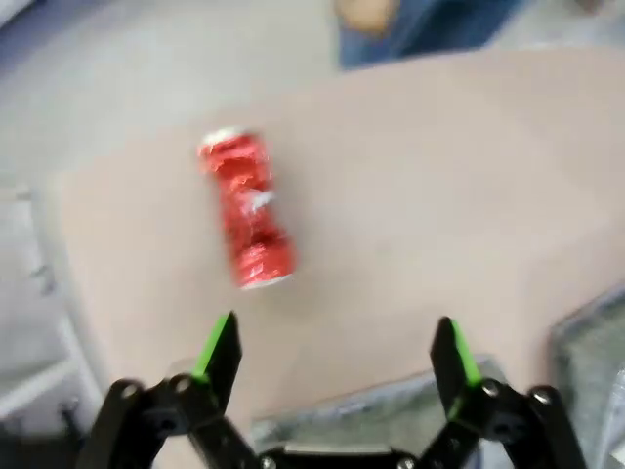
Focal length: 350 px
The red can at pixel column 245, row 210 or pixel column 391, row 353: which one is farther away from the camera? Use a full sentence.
Of the red can at pixel column 245, row 210 and pixel column 391, row 353, the more distant from the viewpoint is pixel column 391, row 353.
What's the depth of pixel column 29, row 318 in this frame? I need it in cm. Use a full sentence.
Relative to the camera, pixel column 29, row 318 sits at a depth of 122.3cm.
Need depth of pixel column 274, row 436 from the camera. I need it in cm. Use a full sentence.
From the viewpoint of this photo, pixel column 274, row 436 is 32.0cm away.
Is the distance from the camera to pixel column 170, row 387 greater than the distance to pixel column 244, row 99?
Nope.
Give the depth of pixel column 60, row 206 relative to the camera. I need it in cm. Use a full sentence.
By my estimate, pixel column 60, row 206 is 32.4cm from the camera.
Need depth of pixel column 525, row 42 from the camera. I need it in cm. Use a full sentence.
The range from the camera to pixel column 525, row 42 is 112.6cm.
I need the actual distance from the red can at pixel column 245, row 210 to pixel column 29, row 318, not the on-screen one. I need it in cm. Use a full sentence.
Measured in 3D, the distance from the red can at pixel column 245, row 210 to pixel column 29, row 318 is 160.7cm.
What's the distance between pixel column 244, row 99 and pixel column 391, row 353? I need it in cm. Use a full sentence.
Between pixel column 244, row 99 and pixel column 391, row 353, the distance is 108.6cm.
